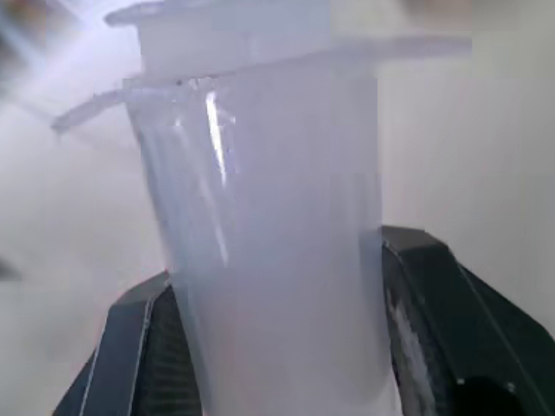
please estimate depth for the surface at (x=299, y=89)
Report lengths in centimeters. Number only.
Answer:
7.7
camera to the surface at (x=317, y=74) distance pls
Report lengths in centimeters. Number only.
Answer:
7.7
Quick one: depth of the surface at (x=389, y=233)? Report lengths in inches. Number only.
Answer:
3.6
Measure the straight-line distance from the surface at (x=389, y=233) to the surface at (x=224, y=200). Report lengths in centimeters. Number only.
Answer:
2.7
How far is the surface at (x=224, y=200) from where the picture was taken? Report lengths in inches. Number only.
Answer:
3.1
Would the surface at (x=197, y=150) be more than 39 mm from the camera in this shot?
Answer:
yes
